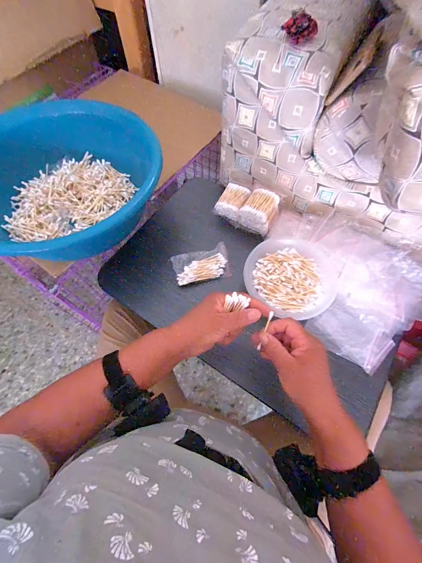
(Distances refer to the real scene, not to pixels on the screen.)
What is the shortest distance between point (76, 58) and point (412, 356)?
1.30 meters

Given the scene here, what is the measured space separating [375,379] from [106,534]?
459mm

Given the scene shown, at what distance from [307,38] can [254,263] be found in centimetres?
35.5

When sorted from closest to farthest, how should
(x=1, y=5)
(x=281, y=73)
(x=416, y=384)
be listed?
1. (x=281, y=73)
2. (x=416, y=384)
3. (x=1, y=5)

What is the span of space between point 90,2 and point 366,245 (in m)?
1.09

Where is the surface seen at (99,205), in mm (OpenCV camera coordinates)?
(-255, -174, 591)

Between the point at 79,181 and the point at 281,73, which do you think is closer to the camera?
the point at 281,73

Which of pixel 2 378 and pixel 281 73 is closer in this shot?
pixel 281 73

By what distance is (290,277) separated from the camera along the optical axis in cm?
48.6

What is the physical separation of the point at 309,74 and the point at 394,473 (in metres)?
0.78

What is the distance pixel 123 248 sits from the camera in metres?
0.59

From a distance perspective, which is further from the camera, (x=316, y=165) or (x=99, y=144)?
(x=99, y=144)

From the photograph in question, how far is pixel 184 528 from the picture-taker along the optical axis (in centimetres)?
19.3

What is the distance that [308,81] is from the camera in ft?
1.29

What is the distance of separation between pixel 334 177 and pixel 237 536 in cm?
55.3

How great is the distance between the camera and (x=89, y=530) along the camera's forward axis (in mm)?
168

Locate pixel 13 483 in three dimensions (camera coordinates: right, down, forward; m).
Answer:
(-0.153, 0.156, 0.198)

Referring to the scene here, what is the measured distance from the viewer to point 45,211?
0.56 meters

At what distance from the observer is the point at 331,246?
52.9 centimetres

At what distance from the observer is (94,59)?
0.87 meters

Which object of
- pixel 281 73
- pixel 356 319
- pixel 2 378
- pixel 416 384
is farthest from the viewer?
pixel 2 378

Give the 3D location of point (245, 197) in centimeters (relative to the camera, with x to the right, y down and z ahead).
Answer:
(7.6, -18.8, 57.4)

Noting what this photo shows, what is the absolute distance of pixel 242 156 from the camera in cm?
57.0
